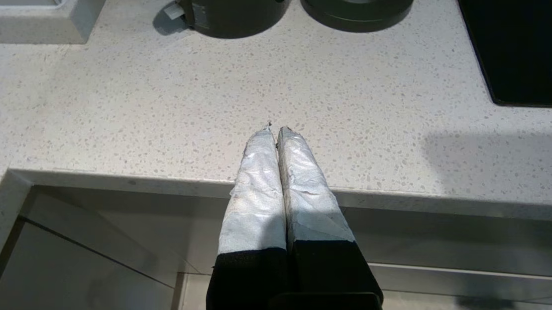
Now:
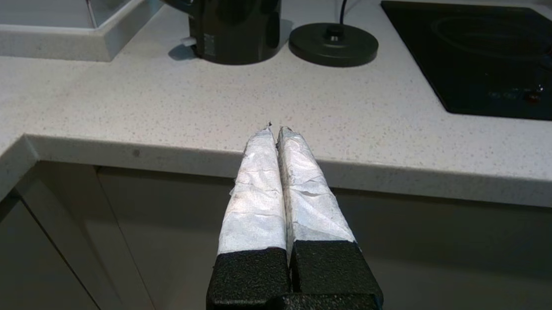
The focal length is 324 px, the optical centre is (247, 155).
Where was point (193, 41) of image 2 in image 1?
[181, 11]
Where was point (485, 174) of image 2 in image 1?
[529, 203]
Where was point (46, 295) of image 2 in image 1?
[76, 284]
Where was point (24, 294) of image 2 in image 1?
[55, 293]
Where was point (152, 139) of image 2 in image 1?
[146, 167]
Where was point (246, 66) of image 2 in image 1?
[248, 39]
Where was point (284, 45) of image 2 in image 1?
out of view
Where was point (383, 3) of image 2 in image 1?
out of view
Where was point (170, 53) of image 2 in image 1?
[155, 22]
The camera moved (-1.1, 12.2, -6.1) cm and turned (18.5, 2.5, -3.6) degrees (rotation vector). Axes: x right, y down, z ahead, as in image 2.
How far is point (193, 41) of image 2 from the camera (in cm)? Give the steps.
Match in image 1: (181, 11)
Lens distortion: small
Corrected for the turn = (181, 11) rotated by (-18.5, -2.5, 3.6) degrees = (178, 119)
Shift in y = 119 - 41 = 78 px
Pixels from centre = 119 - 155 = -36 px
Depth = (focal length * move down - pixels from centre * move ahead) / shift = (324 * 12.2 - (-36) * (-6.1)) / 78 = (3952.8 - 219.6) / 78 = 3733.2 / 78 = 47.9 cm
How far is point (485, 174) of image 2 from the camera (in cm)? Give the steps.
Match in image 1: (529, 203)
Lens distortion: small
Corrected for the turn = (529, 203) rotated by (-18.5, -2.5, 3.6) degrees = (528, 335)
Shift in y = 335 - 174 = 161 px
Pixels from centre = 335 - 155 = 180 px
Depth = (focal length * move down - pixels from centre * move ahead) / shift = (324 * 12.2 - 180 * (-6.1)) / 161 = (3952.8 - (-1098)) / 161 = 5050.8 / 161 = 31.4 cm
